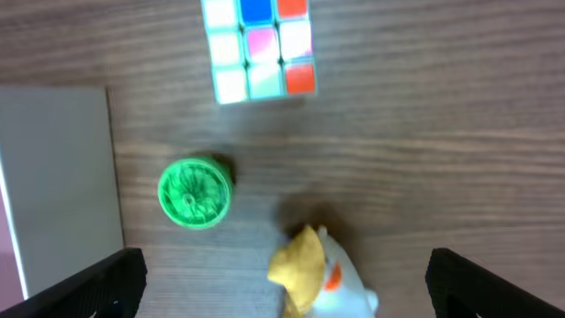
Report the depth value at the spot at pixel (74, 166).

7.0 in

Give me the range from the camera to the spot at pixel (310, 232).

7.9 in

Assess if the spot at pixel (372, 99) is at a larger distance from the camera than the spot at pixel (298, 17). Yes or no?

Yes

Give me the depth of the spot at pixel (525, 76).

8.4 in

